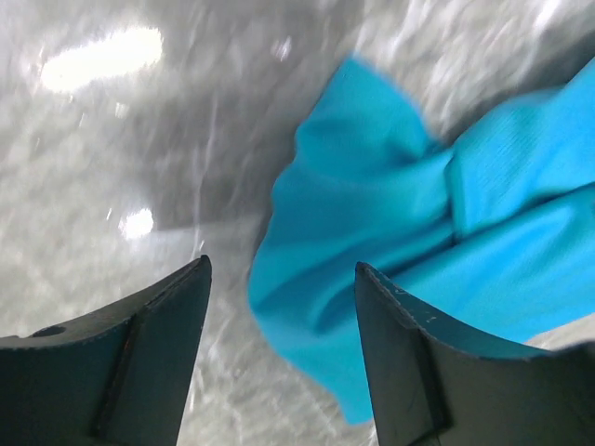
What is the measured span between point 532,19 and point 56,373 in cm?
21.9

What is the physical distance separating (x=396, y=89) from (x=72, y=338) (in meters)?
0.146

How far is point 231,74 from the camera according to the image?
148 mm

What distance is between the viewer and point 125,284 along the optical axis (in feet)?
0.584

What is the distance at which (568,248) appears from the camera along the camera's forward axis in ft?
0.537

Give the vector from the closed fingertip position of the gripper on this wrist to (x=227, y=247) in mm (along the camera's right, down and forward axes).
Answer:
(-29, -7, 33)

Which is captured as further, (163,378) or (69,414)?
(163,378)

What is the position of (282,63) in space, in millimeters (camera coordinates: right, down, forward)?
(-6, -67, 151)

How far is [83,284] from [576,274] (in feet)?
0.798

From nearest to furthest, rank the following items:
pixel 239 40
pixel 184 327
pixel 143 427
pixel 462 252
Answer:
pixel 143 427 < pixel 184 327 < pixel 239 40 < pixel 462 252

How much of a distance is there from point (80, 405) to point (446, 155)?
158 mm

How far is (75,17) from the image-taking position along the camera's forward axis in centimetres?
12.8

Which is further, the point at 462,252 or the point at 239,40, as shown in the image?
the point at 462,252

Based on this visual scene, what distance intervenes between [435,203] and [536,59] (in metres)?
0.088

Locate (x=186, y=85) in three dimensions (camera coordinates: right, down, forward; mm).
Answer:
(-44, -56, 146)

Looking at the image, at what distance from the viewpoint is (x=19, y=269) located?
0.533 feet

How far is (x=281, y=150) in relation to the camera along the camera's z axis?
0.167 m

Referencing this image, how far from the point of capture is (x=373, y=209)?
0.163 m

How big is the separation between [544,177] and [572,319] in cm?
14.3

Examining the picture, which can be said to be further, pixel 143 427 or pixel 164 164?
pixel 164 164

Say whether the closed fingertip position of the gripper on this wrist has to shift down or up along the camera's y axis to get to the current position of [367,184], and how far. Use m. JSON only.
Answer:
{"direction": "up", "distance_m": 0.035}

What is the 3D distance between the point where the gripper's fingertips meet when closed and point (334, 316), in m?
0.044

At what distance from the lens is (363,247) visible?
172mm

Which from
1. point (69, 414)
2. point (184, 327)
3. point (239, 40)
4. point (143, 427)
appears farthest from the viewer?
point (239, 40)

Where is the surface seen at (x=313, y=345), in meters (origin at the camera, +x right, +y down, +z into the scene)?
(0.009, 0.061, 0.185)

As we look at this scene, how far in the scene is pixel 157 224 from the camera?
169 millimetres

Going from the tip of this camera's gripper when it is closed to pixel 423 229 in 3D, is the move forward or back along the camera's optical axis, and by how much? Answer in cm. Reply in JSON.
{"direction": "forward", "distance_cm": 2.5}
